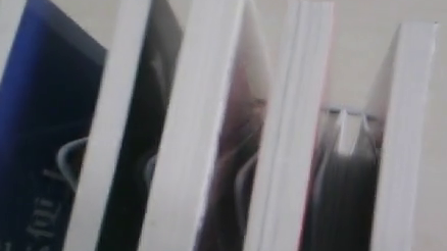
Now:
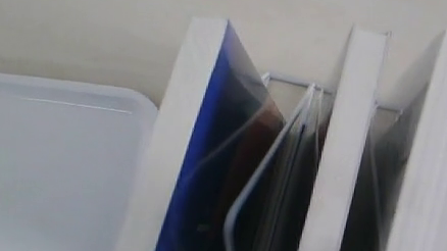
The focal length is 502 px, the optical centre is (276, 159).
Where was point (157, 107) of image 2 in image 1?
hidden
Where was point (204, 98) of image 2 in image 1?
[19, 45]
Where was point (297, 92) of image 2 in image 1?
hidden
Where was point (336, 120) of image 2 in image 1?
[119, 48]
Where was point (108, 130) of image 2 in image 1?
hidden
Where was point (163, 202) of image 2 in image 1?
out of view
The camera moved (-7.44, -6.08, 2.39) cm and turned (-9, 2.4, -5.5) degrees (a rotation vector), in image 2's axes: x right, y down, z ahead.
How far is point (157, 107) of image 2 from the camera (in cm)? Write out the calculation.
Same point in image 1: hidden, so can't triangulate
Estimated depth ≈ 36.3 cm
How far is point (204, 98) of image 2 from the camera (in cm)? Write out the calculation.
Same point in image 1: (19, 45)
Lens distortion: small
With the camera's turn undone = (19, 45) rotated by (9, -2.4, 5.5) degrees = (-6, -73)
Parallax in x = -6 - 204 = -210 px
Pixels from centre = -6 - 276 = -282 px
Depth = (focal length × move right - pixels from centre × move ahead) / parallax = (502 × (-7.44) - (-282) × 2.39) / (-210) = (-3734.88 - (-673.98)) / (-210) = -3060.9 / (-210) = 14.6 cm
